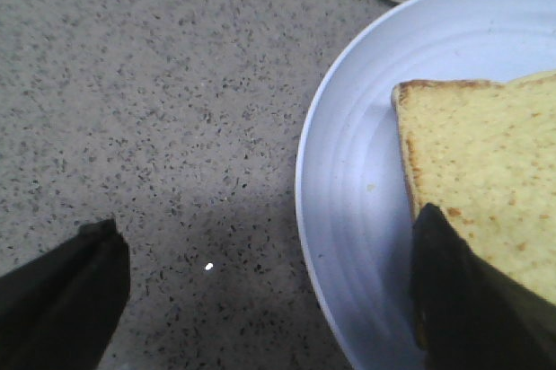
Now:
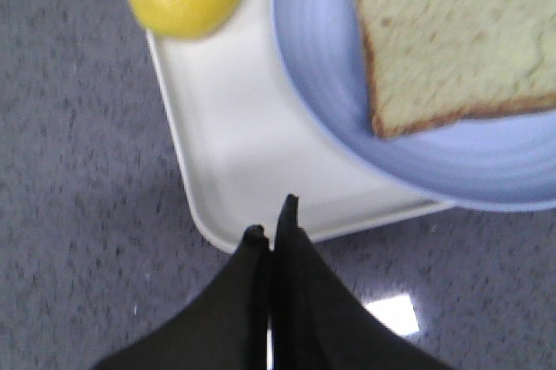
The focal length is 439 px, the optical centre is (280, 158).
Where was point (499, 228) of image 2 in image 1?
out of view
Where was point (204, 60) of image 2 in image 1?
out of view
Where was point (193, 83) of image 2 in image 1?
out of view
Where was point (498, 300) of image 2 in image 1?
out of view
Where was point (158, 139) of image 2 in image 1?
out of view
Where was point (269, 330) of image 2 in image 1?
out of view
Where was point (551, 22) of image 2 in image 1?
out of view
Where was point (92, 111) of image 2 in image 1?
out of view
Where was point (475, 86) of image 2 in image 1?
out of view
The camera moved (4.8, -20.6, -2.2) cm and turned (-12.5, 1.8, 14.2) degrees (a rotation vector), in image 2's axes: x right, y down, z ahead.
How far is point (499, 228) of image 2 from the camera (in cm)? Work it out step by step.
Match in image 1: out of view, so can't triangulate
Depth ≈ 24.5 cm
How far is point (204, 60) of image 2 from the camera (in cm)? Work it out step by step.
Match in image 1: out of view, so can't triangulate
Depth ≈ 26.8 cm
